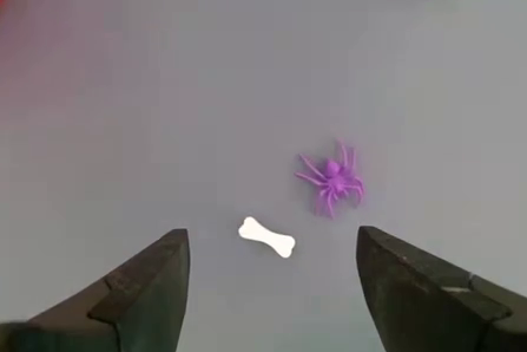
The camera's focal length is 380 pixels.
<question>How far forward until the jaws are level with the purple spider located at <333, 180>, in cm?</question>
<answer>The purple spider located at <333, 180> is 6.7cm ahead.</answer>
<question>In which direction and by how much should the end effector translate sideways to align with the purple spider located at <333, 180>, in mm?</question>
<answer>It's 34mm to the right.</answer>
